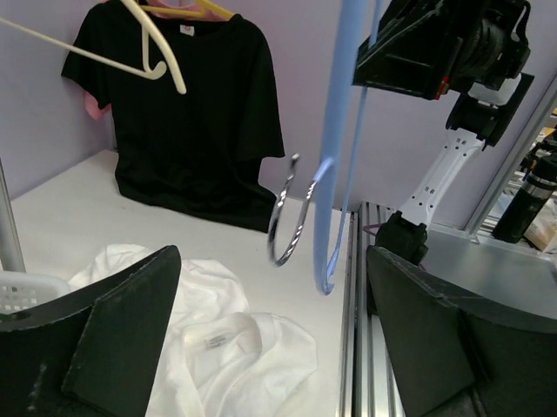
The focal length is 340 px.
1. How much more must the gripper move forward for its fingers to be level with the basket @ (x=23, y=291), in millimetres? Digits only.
112
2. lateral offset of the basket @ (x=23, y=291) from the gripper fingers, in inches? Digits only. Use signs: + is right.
-12.6
